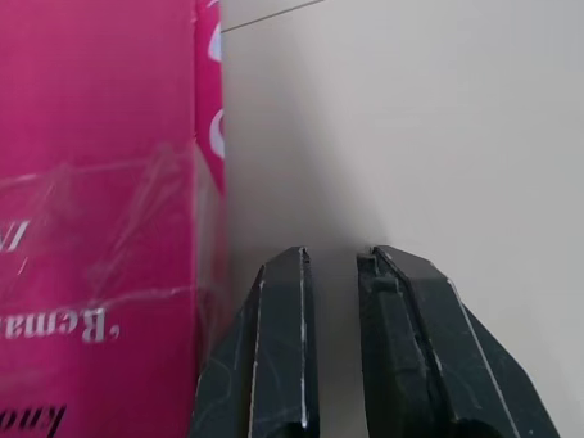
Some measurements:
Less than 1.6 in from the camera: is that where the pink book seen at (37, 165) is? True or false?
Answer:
False.
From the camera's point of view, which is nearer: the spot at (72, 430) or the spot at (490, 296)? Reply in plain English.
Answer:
Of the spot at (72, 430) and the spot at (490, 296), the shallower in depth is the spot at (72, 430).
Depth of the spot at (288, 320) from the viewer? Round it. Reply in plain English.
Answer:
From where the picture was taken, the spot at (288, 320) is about 3 in away.
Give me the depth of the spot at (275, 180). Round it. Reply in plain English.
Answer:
The picture puts the spot at (275, 180) at a depth of 4 in.
